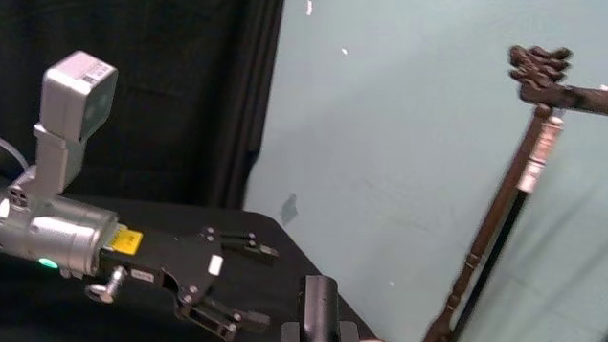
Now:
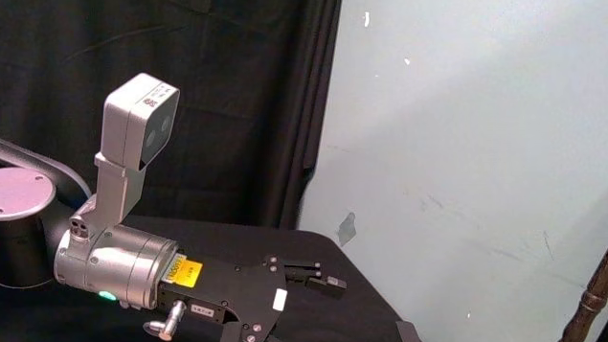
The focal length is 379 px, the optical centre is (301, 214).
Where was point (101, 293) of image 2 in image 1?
[41, 261]
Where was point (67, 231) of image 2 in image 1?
[5, 201]
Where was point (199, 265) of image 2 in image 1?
[139, 235]
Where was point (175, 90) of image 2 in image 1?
[113, 69]
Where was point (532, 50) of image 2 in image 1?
[446, 48]
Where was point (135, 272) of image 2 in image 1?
[76, 240]
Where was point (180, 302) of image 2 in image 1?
[121, 267]
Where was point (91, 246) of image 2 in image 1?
[31, 215]
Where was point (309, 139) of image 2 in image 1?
[254, 122]
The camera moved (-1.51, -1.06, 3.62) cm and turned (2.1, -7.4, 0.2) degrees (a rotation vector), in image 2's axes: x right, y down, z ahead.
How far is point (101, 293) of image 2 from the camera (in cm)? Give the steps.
In image 1: (41, 261)
Lens distortion: small
Without the rotation = (41, 261) rotated by (-2.1, 7.4, -0.2) degrees = (107, 272)
Disparity in y = 272 - 293 = -21 px
Pixels from centre = 272 - 214 = 58 px
Depth = (focal length * move down - pixels from centre * move ahead) / disparity = (379 * (-1.06) - 58 * 3.62) / (-21) = (-401.74 - 209.96) / (-21) = -611.7 / (-21) = 29.1 cm
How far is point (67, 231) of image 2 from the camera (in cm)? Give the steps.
In image 1: (5, 201)
Lens distortion: small
Without the rotation = (5, 201) rotated by (-2.1, 7.4, -0.2) degrees = (77, 216)
Disparity in y = 216 - 231 = -15 px
Pixels from centre = 216 - 214 = 2 px
Depth = (focal length * move down - pixels from centre * move ahead) / disparity = (379 * (-1.06) - 2 * 3.62) / (-15) = (-401.74 - 7.24) / (-15) = -408.98 / (-15) = 27.3 cm
